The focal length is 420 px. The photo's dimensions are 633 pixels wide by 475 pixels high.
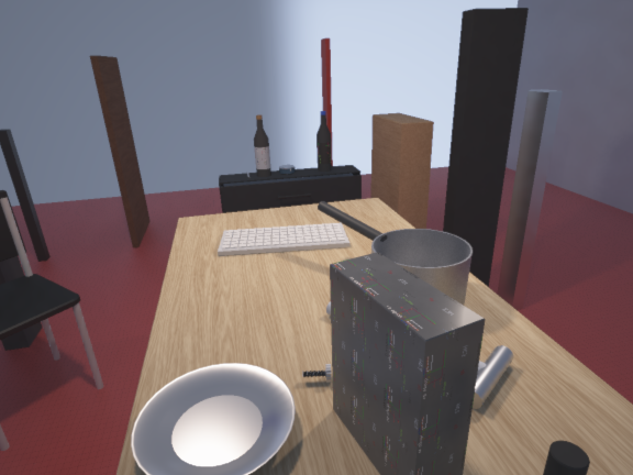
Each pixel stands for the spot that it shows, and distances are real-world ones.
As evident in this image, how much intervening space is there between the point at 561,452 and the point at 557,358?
0.272 meters

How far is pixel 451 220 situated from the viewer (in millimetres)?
2146

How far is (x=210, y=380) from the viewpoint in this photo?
555 millimetres

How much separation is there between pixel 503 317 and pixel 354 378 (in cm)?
36.5

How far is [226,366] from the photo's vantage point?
1.864 feet

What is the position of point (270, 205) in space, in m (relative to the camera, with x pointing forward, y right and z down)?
(2.129, -0.230, -0.162)

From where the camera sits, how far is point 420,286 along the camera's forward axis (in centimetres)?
39.2

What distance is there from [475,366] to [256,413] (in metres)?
0.280

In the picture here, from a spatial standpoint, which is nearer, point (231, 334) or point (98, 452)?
point (231, 334)

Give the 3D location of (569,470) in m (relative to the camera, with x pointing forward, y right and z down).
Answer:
(0.342, 0.207, 0.190)

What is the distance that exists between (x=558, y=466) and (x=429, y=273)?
0.341m

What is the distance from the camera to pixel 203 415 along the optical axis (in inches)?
20.19

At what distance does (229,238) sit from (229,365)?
48.1cm

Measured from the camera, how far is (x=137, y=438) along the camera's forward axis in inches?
18.22

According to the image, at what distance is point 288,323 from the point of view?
696mm

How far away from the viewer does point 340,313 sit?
0.444 m

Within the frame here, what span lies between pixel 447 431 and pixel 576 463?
10.2 cm

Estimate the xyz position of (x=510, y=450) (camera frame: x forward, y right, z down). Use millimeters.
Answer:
(457, 211, 232)

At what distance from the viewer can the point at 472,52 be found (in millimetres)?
1831
